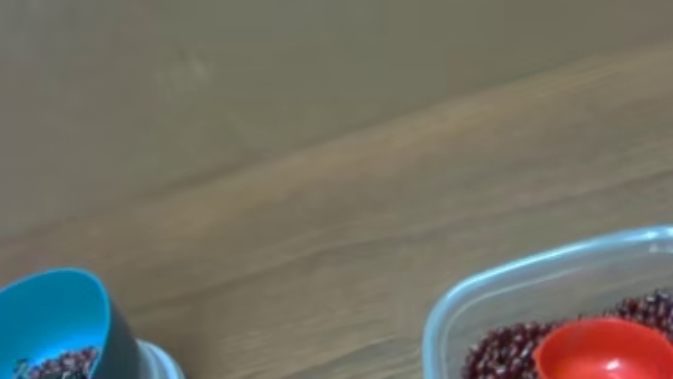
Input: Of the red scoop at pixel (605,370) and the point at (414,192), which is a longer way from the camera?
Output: the point at (414,192)
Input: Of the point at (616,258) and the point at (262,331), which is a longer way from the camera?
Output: the point at (262,331)
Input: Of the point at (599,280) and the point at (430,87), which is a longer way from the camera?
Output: the point at (430,87)
